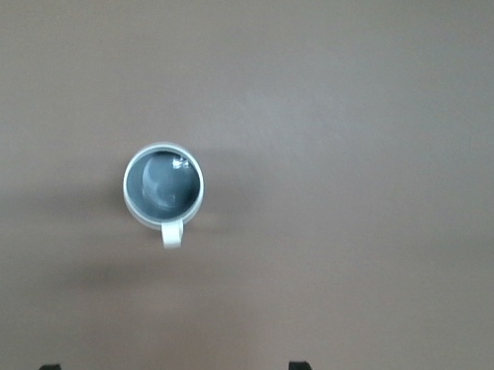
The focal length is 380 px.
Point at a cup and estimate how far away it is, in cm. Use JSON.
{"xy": [162, 186], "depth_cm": 47.5}
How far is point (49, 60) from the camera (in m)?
0.455
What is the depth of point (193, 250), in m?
0.498
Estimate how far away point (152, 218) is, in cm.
45.4
